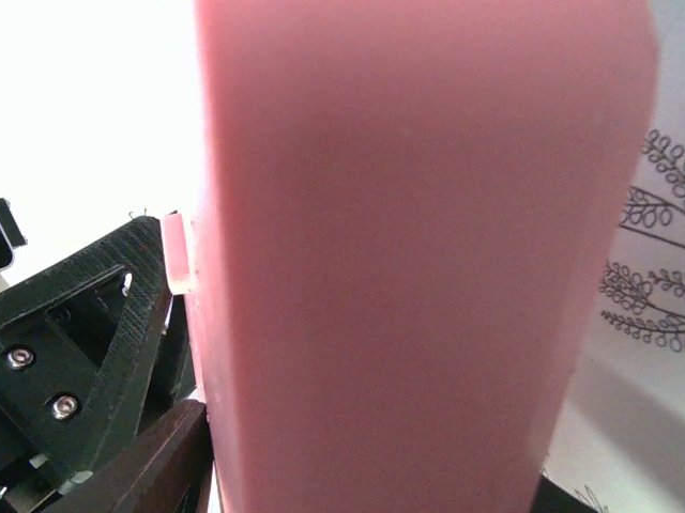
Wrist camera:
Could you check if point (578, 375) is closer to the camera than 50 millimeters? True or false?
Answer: false
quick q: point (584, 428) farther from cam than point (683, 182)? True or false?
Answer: true
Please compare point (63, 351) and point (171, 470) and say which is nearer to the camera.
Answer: Point (171, 470), I think.
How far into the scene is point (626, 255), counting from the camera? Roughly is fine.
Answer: The depth is 76 millimeters.
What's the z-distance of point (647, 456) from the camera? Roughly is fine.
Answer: About 82 millimeters from the camera.
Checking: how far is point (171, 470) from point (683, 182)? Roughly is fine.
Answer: Close to 83 millimeters.
